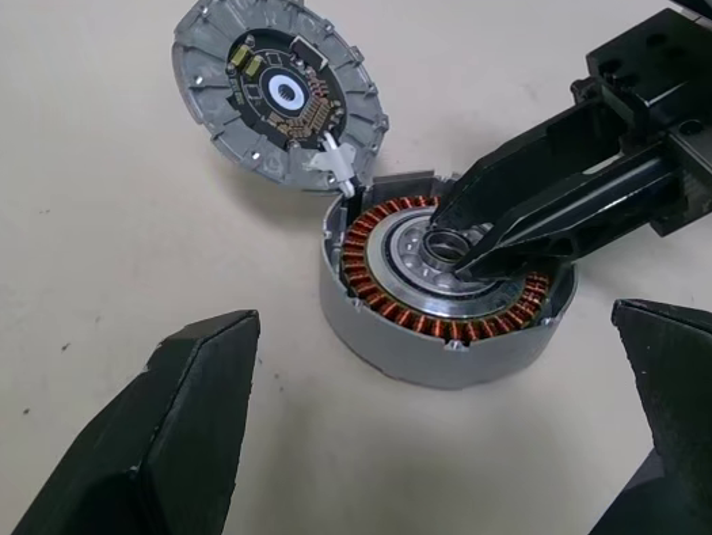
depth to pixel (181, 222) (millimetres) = 211
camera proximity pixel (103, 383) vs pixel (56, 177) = pixel (103, 383)
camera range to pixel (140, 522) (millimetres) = 62
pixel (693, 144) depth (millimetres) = 139
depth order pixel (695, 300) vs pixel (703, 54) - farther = pixel (695, 300)
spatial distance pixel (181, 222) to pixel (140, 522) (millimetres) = 162
